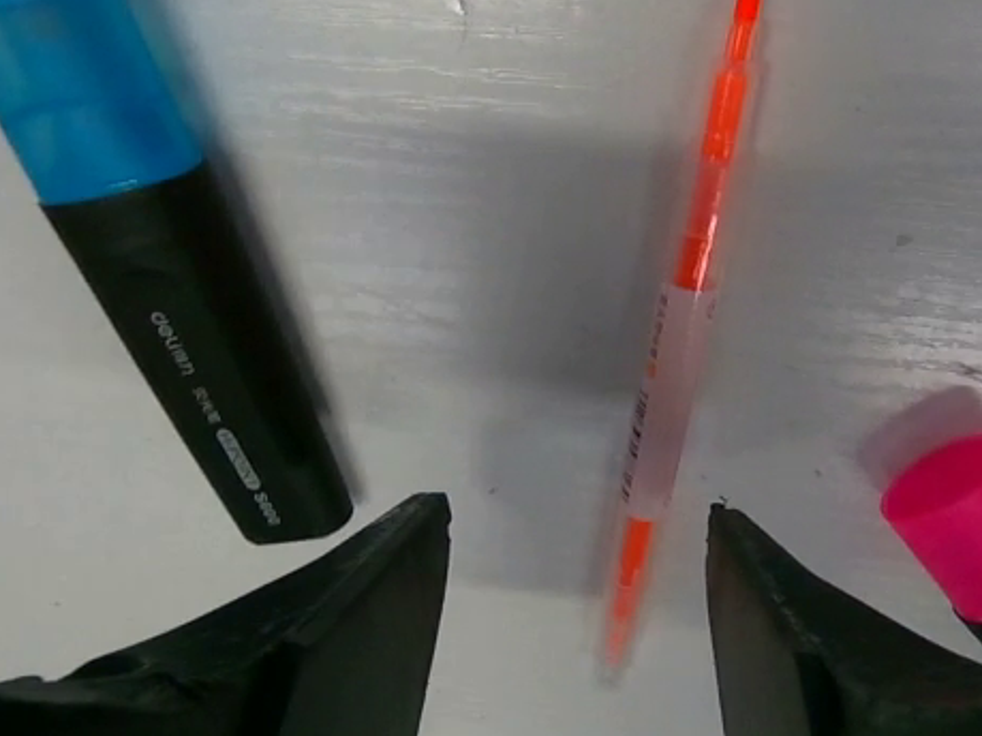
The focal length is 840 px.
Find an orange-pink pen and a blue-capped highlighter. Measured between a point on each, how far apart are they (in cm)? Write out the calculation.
Orange-pink pen: at (683, 313), depth: about 14.7 cm
Blue-capped highlighter: at (41, 28), depth: about 11.4 cm
Gap across the image: about 9.8 cm
Depth gap = 14.7 - 11.4 = 3.3 cm
Distance = sqrt(gap across the image^2 + depth gap^2) = sqrt(9.8^2 + 3.3^2) = 10.3 cm
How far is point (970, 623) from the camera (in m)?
0.169
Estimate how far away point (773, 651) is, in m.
0.088
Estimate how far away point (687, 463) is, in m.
0.164
